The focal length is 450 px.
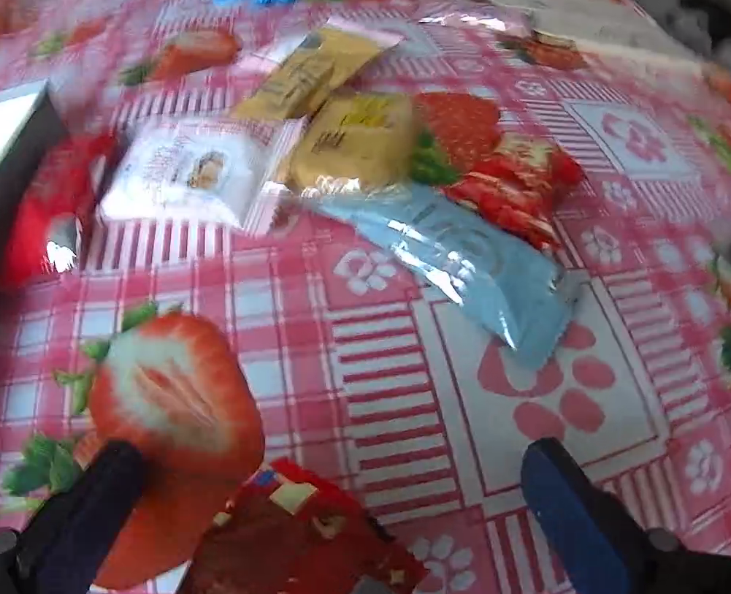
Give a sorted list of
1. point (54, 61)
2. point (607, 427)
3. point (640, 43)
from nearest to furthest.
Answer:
point (607, 427) < point (54, 61) < point (640, 43)

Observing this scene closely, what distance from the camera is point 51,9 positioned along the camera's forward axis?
0.37 meters

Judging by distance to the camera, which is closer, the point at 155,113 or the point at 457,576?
the point at 457,576

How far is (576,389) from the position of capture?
126 mm

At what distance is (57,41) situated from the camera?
0.29 meters

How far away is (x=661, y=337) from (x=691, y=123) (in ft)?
0.73

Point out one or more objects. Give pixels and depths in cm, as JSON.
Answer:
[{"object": "dark red snack packet", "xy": [268, 593], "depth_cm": 7.2}]

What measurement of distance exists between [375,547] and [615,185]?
0.618ft

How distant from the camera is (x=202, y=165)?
0.480 ft

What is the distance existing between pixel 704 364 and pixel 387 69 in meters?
0.21

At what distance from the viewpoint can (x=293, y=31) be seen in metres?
0.27

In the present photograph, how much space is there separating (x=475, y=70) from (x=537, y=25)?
11.1 centimetres

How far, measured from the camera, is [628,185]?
189 millimetres

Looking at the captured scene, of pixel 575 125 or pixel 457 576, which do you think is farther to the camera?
pixel 575 125

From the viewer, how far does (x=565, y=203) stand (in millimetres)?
175

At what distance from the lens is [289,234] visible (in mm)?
154

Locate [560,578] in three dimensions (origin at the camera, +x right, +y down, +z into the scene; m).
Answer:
(0.053, 0.072, 0.093)

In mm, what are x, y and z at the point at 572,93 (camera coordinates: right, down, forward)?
(130, -126, 237)
